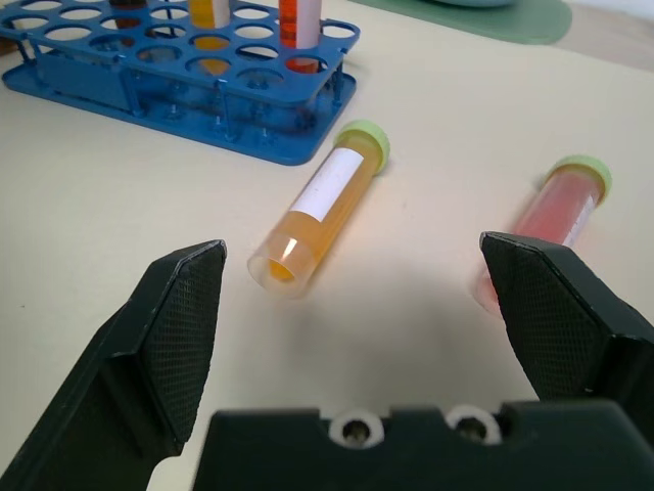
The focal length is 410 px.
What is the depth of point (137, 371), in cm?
6.0
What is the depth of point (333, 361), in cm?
16.8
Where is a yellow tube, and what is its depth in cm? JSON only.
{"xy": [282, 265], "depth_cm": 17.7}
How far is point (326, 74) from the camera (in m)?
0.254
